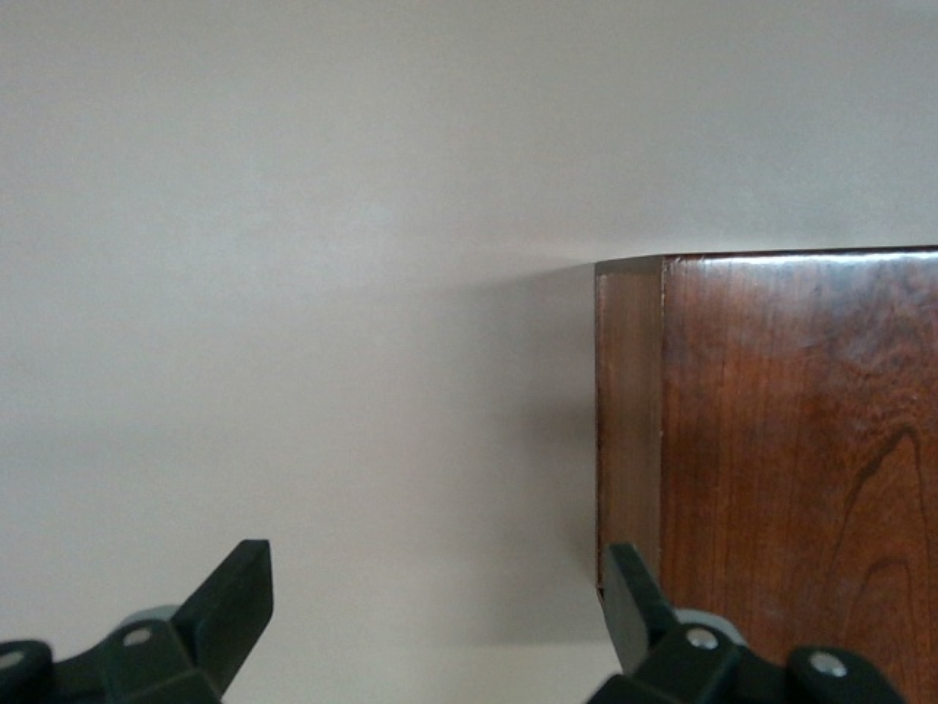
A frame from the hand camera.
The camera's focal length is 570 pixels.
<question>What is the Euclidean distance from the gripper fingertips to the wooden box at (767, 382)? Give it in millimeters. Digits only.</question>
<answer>281</answer>
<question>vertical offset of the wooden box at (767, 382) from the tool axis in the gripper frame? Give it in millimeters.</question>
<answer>up by 30</answer>
